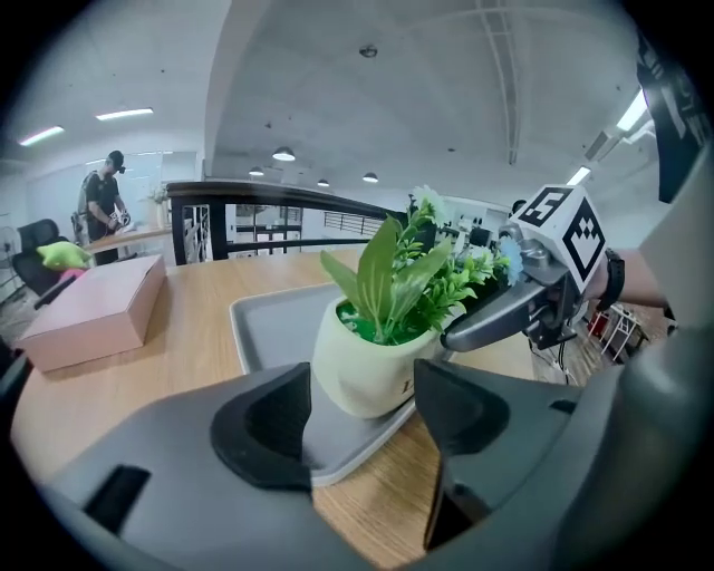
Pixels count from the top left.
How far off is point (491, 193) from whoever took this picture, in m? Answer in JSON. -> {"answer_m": 3.99}
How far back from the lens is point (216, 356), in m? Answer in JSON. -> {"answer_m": 0.17}
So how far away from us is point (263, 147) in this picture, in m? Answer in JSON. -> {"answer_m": 4.36}
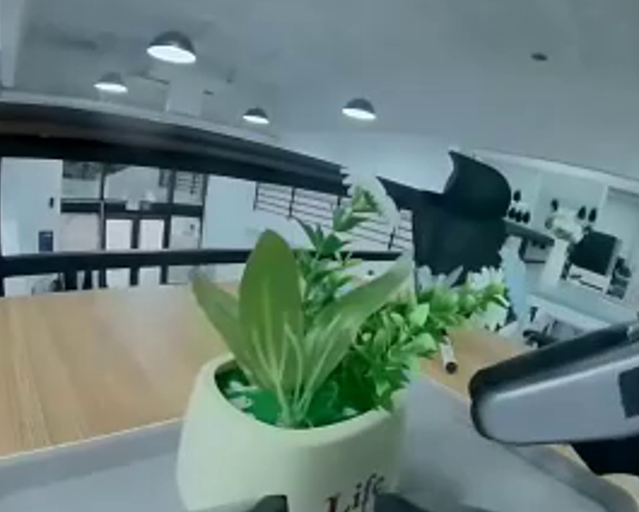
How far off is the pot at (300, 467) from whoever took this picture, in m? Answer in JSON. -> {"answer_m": 0.13}
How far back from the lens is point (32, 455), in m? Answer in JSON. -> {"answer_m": 0.16}
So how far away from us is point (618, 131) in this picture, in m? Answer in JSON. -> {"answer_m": 4.22}
